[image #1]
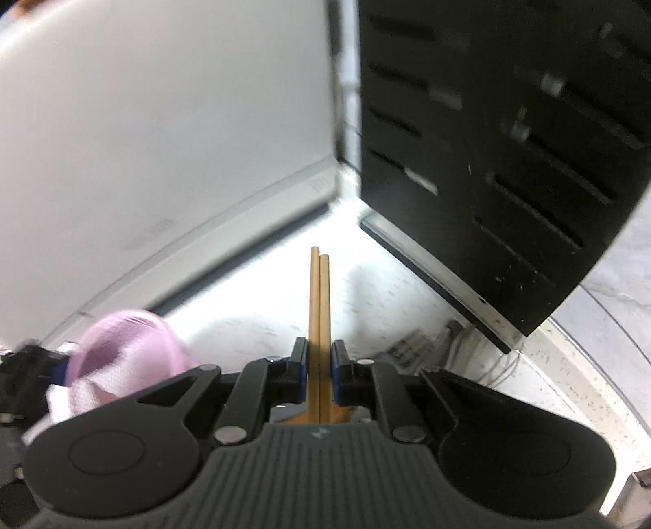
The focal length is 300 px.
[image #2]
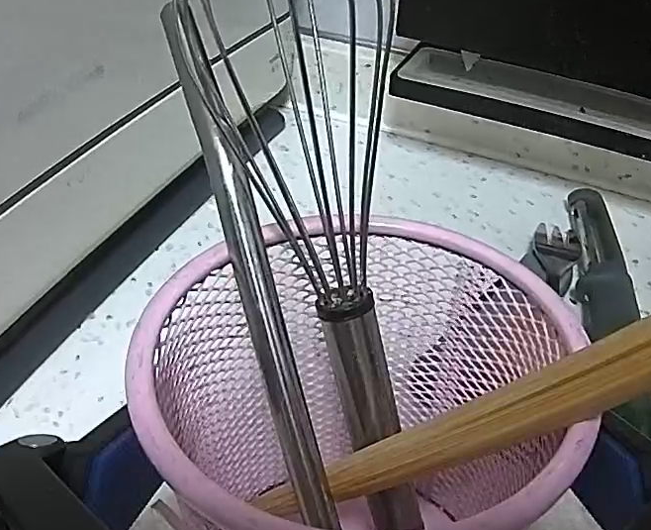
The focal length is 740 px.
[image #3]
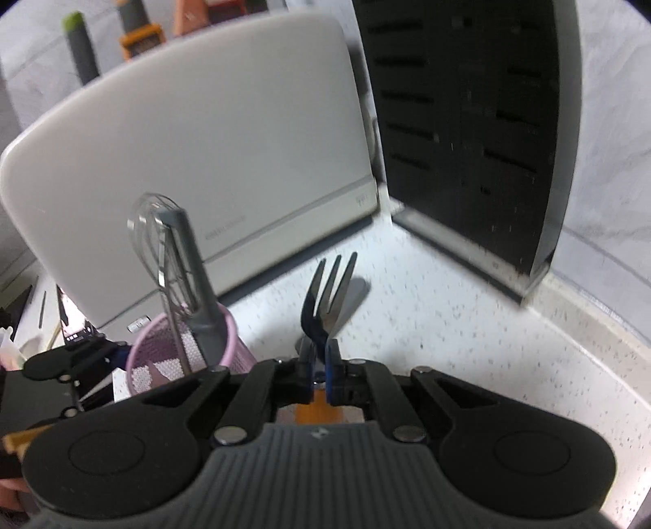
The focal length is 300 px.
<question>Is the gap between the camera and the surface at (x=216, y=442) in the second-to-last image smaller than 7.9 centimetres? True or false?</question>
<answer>False.</answer>
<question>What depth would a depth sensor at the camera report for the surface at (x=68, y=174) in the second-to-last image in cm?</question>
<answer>25.0 centimetres.</answer>
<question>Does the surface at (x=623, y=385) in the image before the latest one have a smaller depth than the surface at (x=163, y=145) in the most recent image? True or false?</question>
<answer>True.</answer>
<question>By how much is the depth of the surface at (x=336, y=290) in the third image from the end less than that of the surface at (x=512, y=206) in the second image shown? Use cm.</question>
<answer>8.8 centimetres.</answer>
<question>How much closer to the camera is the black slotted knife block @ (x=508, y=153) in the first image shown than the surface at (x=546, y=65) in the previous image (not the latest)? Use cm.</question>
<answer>20.6 centimetres.</answer>
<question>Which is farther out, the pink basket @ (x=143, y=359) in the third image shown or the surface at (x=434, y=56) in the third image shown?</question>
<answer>The pink basket @ (x=143, y=359) in the third image shown.</answer>
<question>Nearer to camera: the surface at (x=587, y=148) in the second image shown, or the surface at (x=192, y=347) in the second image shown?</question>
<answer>The surface at (x=192, y=347) in the second image shown.</answer>
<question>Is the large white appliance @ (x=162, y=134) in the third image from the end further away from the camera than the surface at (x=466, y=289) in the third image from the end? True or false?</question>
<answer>False.</answer>
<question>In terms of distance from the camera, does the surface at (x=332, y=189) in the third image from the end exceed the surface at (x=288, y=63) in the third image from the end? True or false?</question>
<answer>True.</answer>
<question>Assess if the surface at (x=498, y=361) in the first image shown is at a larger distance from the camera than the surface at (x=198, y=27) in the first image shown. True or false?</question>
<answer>True.</answer>
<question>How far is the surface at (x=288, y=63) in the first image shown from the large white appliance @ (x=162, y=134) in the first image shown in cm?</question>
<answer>10.3 centimetres.</answer>
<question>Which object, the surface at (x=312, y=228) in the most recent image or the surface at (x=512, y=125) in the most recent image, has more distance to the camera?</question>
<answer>The surface at (x=312, y=228) in the most recent image.</answer>
